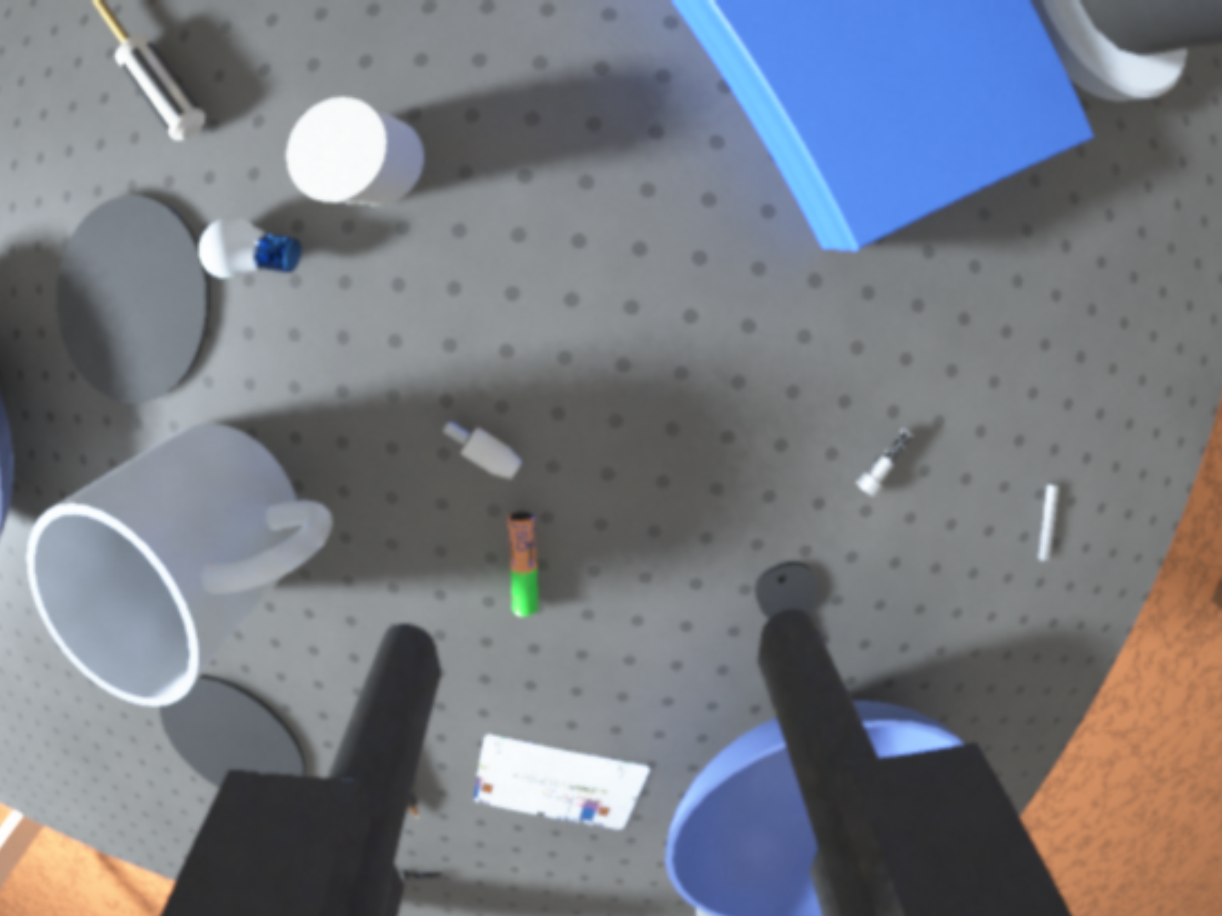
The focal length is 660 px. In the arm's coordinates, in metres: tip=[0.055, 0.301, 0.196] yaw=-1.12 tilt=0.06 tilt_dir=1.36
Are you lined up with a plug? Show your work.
Plug: pixel (484, 451)
Spot straight below the gripper: (608, 439)
Offset right in the picture ≈ -0.047 m
Offset up in the picture ≈ 0.000 m
Picture right, in the arm's axes = (cos(yaw), sin(yaw)) = (cos(-1.12), sin(-1.12)) = (0.436, -0.900)
Picture up, in the arm's axes = (-sin(yaw), cos(yaw)) = (0.900, 0.436)
Move = offset right × picture right + offset up × picture up = -0.047 × (0.436, -0.900) + 0.000 × (0.900, 0.436) = (-0.020, 0.042) m
Goal = tip + move = (0.055, 0.301) + (-0.020, 0.042) = (0.035, 0.343) m
Distance to move = √((-0.020)² + 0.042²) = 0.047 m
Lined up (within 0.02 m)? 0.047 ≥ 0.02, so no
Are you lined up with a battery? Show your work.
Battery: pixel (524, 562)
Spot straight below the gripper: (608, 439)
Offset right in the picture ≈ -0.035 m
Offset up in the picture ≈ -0.047 m
Picture right, in the arm's axes = (cos(yaw), sin(yaw)) = (cos(-1.12), sin(-1.12)) = (0.436, -0.900)
Picture up, in the arm's axes = (-sin(yaw), cos(yaw)) = (0.900, 0.436)
Move = offset right × picture right + offset up × picture up = -0.035 × (0.436, -0.900) + (-0.047) × (0.900, 0.436) = (-0.058, 0.011) m
Goal = tip + move = (0.055, 0.301) + (-0.058, 0.011) = (-0.003, 0.312) m
Distance to move = √((-0.058)² + 0.011²) = 0.059 m
Lined up (within 0.02 m)? 0.059 ≥ 0.02, so no
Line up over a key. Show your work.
Key: pixel (786, 588)
Spot straight below the gripper: (608, 439)
Offset right in the picture ≈ 0.075 m
Offset up in the picture ≈ -0.066 m
Picture right, in the arm's axes = (cos(yaw), sin(yaw)) = (cos(-1.12), sin(-1.12)) = (0.436, -0.900)
Picture up, in the arm's axes = (-sin(yaw), cos(yaw)) = (0.900, 0.436)
Move = offset right × picture right + offset up × picture up = 0.075 × (0.436, -0.900) + (-0.066) × (0.900, 0.436) = (-0.027, -0.096) m
Goal = tip + move = (0.055, 0.301) + (-0.027, -0.096) = (0.028, 0.205) m
Distance to move = √((-0.027)² + (-0.096)²) = 0.100 m
Lined up to begin with (within 0.02 m)? 0.100 ≥ 0.02, so no
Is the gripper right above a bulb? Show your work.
Bulb: pixel (247, 249)
Spot straight below the gripper: (608, 439)
Offset right in the picture ≈ -0.129 m
Offset up in the picture ≈ 0.087 m
Picture right, in the arm's axes = (cos(yaw), sin(yaw)) = (cos(-1.12), sin(-1.12)) = (0.436, -0.900)
Picture up, in the arm's axes = (-sin(yaw), cos(yaw)) = (0.900, 0.436)
Move = offset right × picture right + offset up × picture up = -0.129 × (0.436, -0.900) + 0.087 × (0.900, 0.436) = (0.022, 0.154) m
Goal = tip + move = (0.055, 0.301) + (0.022, 0.154) = (0.077, 0.455) m
Distance to move = √(0.022² + 0.154²) = 0.156 m
Lined up (within 0.02 m)? 0.156 ≥ 0.02, so no
